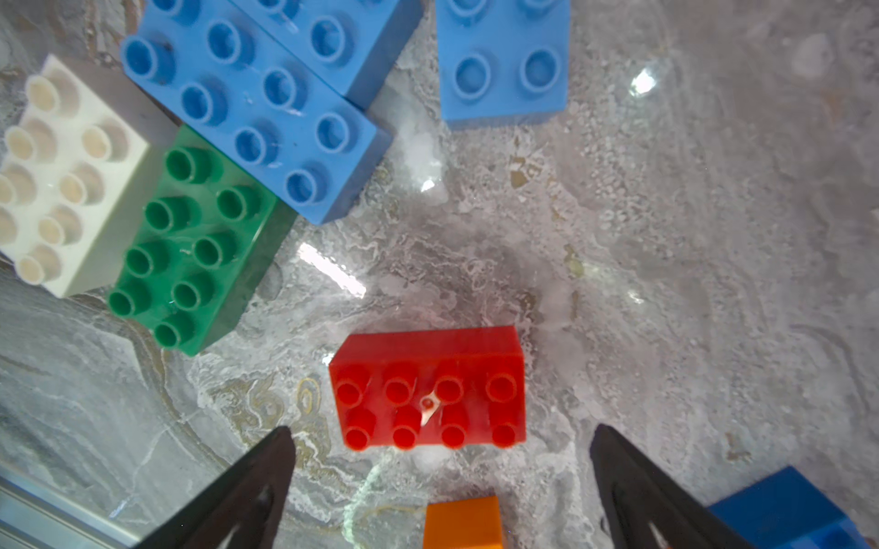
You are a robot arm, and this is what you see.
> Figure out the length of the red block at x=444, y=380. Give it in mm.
60 millimetres
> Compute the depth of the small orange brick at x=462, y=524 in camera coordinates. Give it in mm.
126 millimetres
